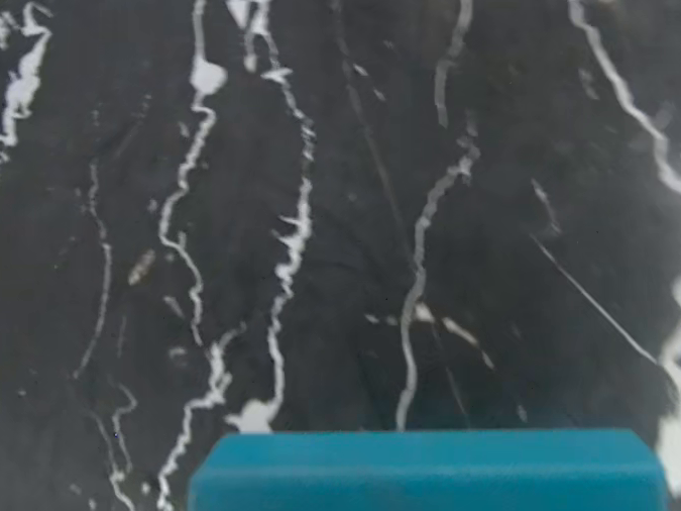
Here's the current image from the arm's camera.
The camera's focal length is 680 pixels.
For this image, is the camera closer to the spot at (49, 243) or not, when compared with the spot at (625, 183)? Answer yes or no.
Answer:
no
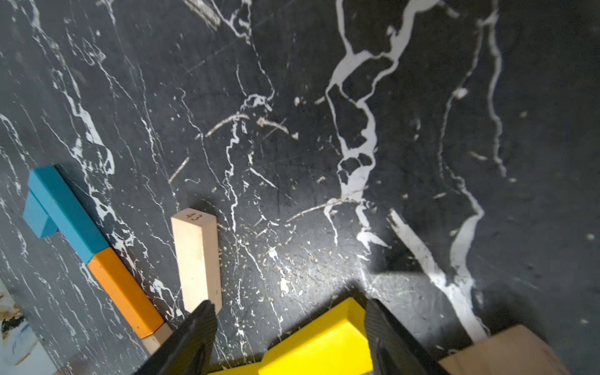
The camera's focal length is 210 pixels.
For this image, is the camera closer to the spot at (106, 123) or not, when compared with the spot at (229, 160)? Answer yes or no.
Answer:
no
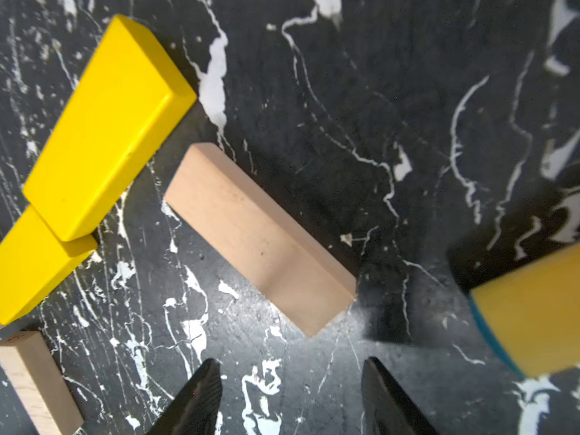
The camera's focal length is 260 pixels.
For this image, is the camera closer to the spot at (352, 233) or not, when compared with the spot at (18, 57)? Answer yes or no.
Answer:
yes
